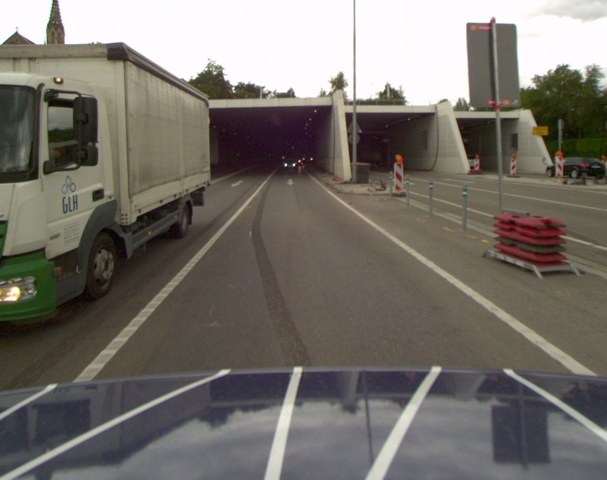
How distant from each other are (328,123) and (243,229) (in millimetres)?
26069

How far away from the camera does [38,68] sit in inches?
185

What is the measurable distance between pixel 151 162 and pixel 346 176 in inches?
742

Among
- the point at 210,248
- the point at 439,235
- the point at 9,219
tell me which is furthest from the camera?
the point at 439,235

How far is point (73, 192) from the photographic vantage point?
413cm

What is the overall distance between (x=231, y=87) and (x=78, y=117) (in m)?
75.9

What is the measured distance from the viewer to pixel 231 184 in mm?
24613

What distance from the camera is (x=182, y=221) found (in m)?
8.28

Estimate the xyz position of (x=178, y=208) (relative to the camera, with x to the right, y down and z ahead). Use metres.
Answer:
(-2.45, -0.63, 7.99)

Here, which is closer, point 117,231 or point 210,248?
point 117,231

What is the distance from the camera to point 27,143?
426 centimetres

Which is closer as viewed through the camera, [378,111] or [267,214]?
[267,214]

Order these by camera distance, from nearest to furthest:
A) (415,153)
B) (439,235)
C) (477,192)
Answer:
1. (439,235)
2. (477,192)
3. (415,153)

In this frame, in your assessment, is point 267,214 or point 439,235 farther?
point 267,214

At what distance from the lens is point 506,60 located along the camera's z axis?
568 cm

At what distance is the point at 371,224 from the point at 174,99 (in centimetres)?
556

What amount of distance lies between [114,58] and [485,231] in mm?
7892

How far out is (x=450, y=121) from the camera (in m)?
32.3

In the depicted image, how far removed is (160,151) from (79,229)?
2334mm

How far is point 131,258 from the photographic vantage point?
560 cm

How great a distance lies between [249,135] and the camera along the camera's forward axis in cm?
6750

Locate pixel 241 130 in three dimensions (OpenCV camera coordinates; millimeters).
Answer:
(-9163, -15968, 58174)

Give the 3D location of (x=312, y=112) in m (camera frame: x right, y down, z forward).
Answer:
(0.74, -11.08, 34.20)
